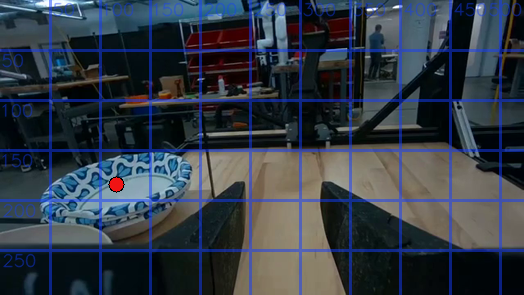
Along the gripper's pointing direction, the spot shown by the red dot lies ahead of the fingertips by 0.281 m.
